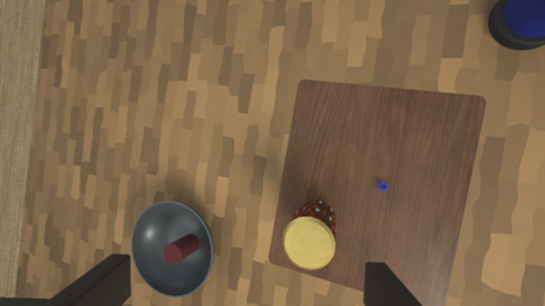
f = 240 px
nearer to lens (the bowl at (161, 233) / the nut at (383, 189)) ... the nut
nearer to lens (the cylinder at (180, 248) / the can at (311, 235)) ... the can
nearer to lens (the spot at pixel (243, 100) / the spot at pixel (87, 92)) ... the spot at pixel (243, 100)
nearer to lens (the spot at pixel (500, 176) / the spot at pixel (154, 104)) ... the spot at pixel (500, 176)
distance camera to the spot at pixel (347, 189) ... 40cm
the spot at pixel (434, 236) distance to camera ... 37cm
